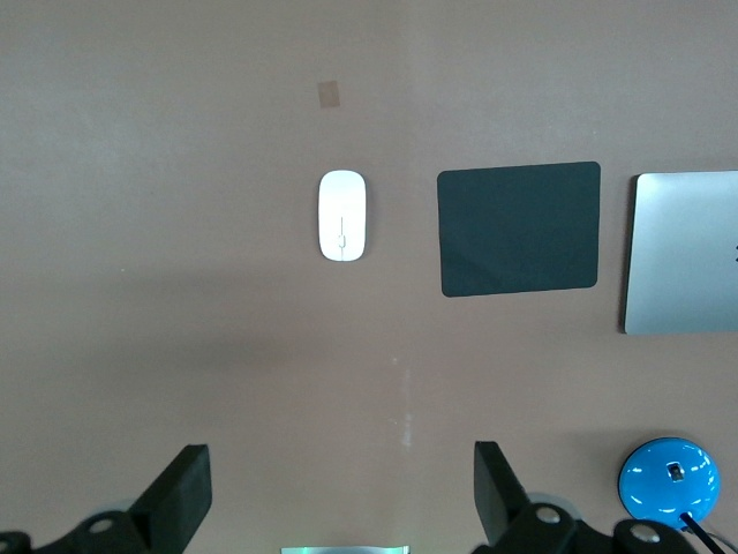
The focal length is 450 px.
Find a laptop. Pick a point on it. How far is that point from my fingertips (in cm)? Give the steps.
Where the fingertips would meet: pixel (344, 451), depth: about 16.4 cm
Laptop: pixel (683, 274), depth: about 58.8 cm
Forward = object depth - fingertip depth = 58.8 - 16.4 = 42.4 cm
Right of the fingertips: about 42.3 cm
Down from the fingertips: about -7.3 cm
Distance = sqrt(forward^2 + right^2 + down^2) = sqrt(42.4^2 + 42.3^2 + (-7.3)^2) = 60.3 cm
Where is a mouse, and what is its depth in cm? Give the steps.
Position in the image: (341, 195)
Opposite edges: (341, 170), (341, 261)
Size in pixels = 261 - 170 = 91 px
Real size: about 11.4 cm
Distance from the camera = focal length * real size / size in pixels = 450 * 11.4 / 91 = 56.4 cm
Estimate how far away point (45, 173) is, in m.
0.55
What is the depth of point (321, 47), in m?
0.52
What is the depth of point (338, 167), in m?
0.56
